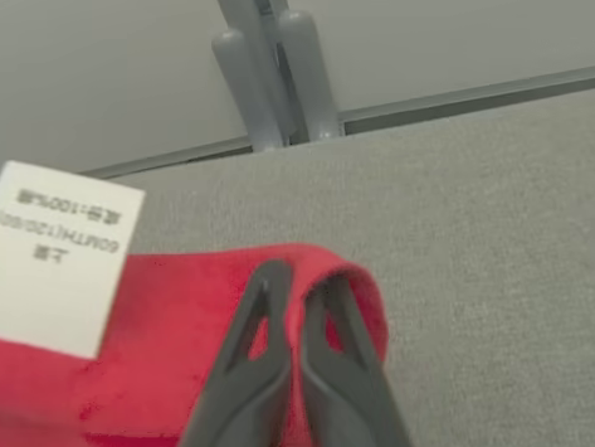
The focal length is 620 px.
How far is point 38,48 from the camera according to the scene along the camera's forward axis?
656 mm

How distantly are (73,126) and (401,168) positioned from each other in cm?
53.3

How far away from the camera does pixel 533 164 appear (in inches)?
13.33

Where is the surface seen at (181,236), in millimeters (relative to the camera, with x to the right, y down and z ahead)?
(-66, 7, 354)

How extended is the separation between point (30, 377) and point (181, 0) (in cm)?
56.9

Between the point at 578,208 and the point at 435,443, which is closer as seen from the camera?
the point at 435,443

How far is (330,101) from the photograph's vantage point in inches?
28.81

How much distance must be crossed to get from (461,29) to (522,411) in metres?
0.510

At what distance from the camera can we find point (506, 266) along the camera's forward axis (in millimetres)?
303

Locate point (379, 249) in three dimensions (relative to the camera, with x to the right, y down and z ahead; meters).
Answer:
(0.042, 0.014, 0.323)

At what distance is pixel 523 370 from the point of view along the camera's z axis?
0.893 feet

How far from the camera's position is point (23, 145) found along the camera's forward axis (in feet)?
2.557

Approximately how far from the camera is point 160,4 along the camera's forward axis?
0.620 meters

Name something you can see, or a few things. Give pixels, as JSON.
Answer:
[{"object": "label", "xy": [45, 258]}]

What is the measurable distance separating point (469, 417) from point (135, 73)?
21.97 inches

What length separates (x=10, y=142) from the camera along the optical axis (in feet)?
2.546

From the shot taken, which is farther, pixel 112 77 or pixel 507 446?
pixel 112 77
